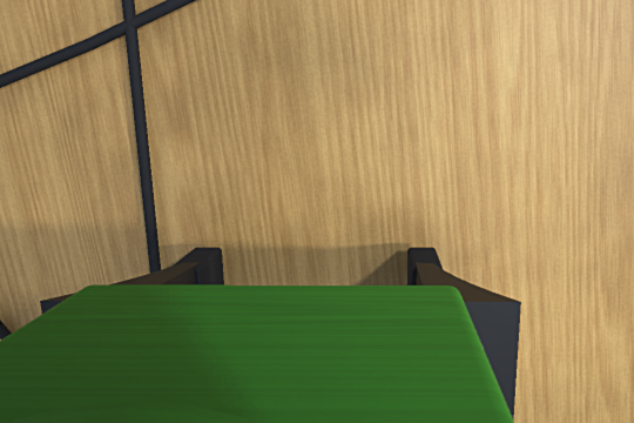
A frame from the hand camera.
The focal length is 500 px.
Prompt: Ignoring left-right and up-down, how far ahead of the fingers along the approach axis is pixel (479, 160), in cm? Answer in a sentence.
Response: The gripper's remaining advance to be level with pixel (479, 160) is 0.7 centimeters.

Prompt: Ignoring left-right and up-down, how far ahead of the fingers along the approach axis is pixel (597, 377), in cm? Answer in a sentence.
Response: The gripper's remaining advance to be level with pixel (597, 377) is 0.8 centimeters.

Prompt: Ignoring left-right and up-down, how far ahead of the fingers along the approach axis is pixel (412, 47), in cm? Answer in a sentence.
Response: The gripper's remaining advance to be level with pixel (412, 47) is 0.7 centimeters.

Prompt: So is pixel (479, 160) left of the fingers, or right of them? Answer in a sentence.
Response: To grasp pixel (479, 160), the jaws have to slide right.

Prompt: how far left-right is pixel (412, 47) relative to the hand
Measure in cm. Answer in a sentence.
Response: Seen from the wrist camera, pixel (412, 47) is offset from the fingertips by 3.2 centimeters right.

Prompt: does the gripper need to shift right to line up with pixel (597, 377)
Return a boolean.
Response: True

